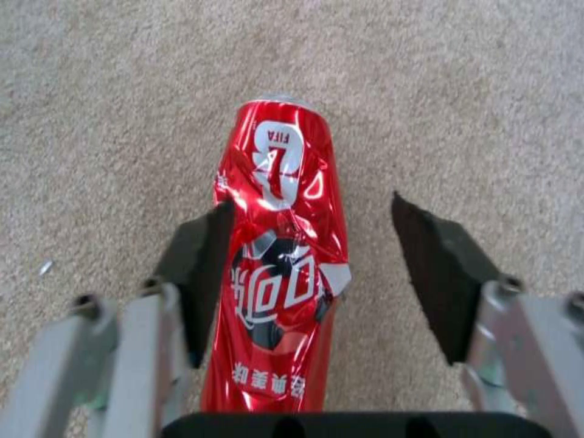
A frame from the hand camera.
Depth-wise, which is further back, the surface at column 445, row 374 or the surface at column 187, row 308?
the surface at column 445, row 374
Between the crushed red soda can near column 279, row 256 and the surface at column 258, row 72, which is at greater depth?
the surface at column 258, row 72
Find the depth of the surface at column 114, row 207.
20.1 cm
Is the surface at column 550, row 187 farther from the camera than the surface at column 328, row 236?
yes
